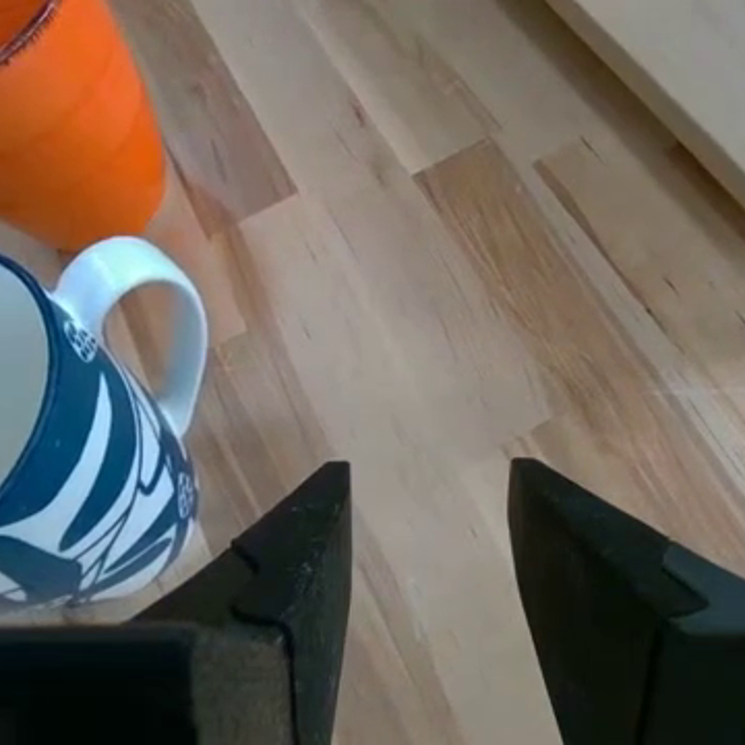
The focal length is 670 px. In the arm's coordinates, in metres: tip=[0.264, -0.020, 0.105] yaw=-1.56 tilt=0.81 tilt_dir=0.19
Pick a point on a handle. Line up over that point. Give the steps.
Handle: pixel (118, 265)
Where the gripper would land: (474, 587)
Gap right in the picture: about -0.078 m
Gap up in the picture: about 0.065 m
Picture right, in the arm's axes = (cos(yaw), sin(yaw)) = (cos(-1.56), sin(-1.56)) = (0.011, -1.000)
Picture up, in the arm's axes = (-sin(yaw), cos(yaw)) = (1.000, 0.011)
Move = gap right * picture right + gap up * picture up = -0.078 * (0.011, -1.000) + 0.065 * (1.000, 0.011) = (0.064, 0.079) m
Goal = tip + move = (0.264, -0.020) + (0.064, 0.079) = (0.328, 0.059) m
Length of the move = sqrt(0.064^2 + 0.079^2) = 0.102 m
Already lined up (within 0.02 m)? 0.102 >= 0.02, so no
